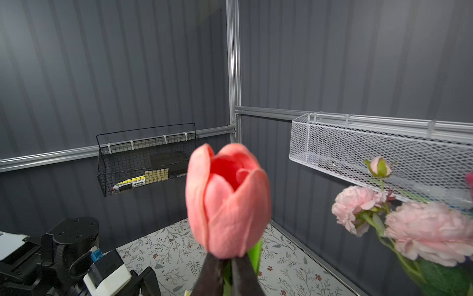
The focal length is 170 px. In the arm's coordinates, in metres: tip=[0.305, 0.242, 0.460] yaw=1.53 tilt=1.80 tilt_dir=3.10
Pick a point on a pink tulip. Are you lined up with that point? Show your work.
Pink tulip: at (237, 214)
Going straight down, the gripper lands at: (230, 239)
Gap right in the picture ≈ 0.003 m
Gap up in the picture ≈ -0.023 m, after correcting for the viewing angle (in raw pixels, the point is above the landing spot)
Picture right, in the arm's axes = (cos(yaw), sin(yaw)) = (cos(1.53), sin(1.53)) = (0.041, 0.999)
Picture up, in the arm's axes = (-sin(yaw), cos(yaw)) = (-0.999, 0.041)
Move = gap right × picture right + gap up × picture up = 0.003 × (0.041, 0.999) + (-0.023) × (-0.999, 0.041) = (0.023, 0.002) m
Target = tip + move = (0.305, 0.242) + (0.023, 0.002) = (0.328, 0.244) m
Distance to move = √(0.023² + 0.002²) = 0.023 m
Lined up (within 0.02 m)? 0.023 ≥ 0.02, so no
